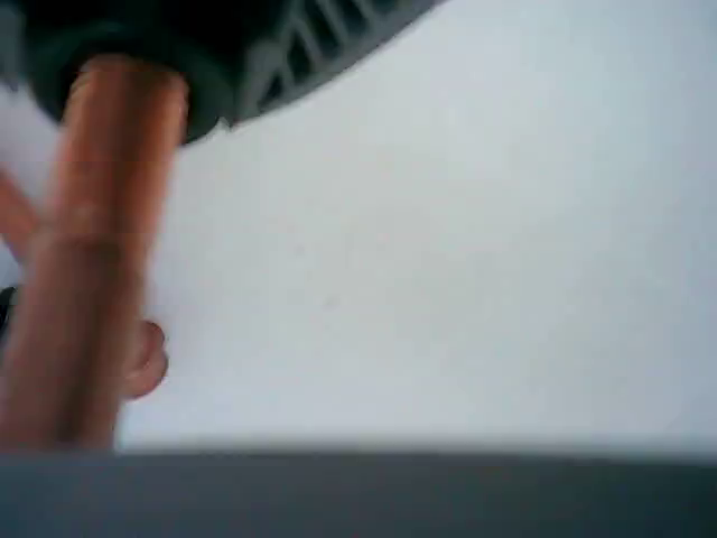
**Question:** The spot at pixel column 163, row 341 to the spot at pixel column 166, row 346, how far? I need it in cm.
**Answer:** 0.4cm.

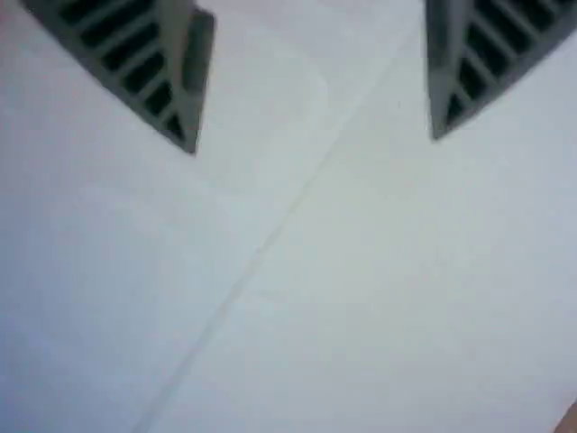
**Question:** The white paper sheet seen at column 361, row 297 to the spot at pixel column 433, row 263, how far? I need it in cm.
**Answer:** 5.3cm.

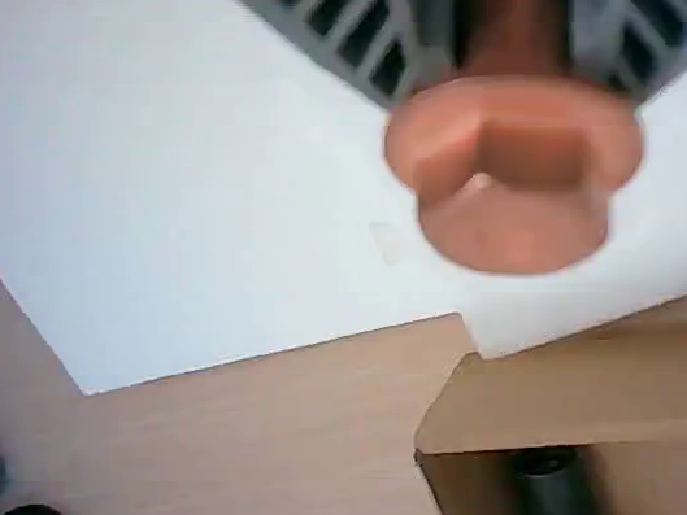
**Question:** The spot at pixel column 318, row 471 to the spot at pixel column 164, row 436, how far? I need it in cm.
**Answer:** 6.5cm.

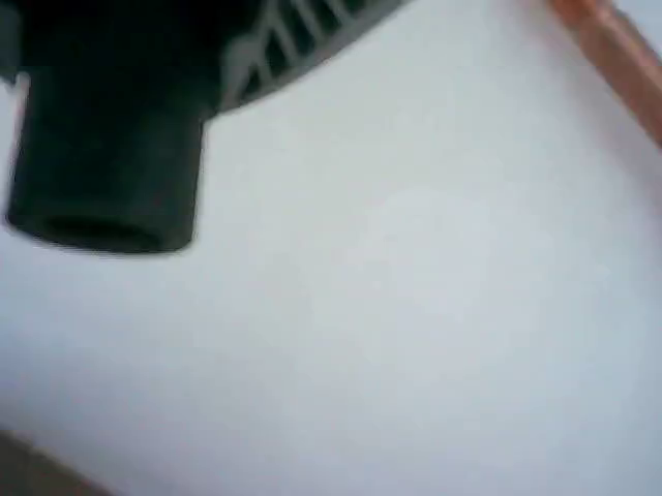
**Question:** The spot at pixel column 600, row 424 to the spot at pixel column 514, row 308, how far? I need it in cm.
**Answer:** 6.9cm.

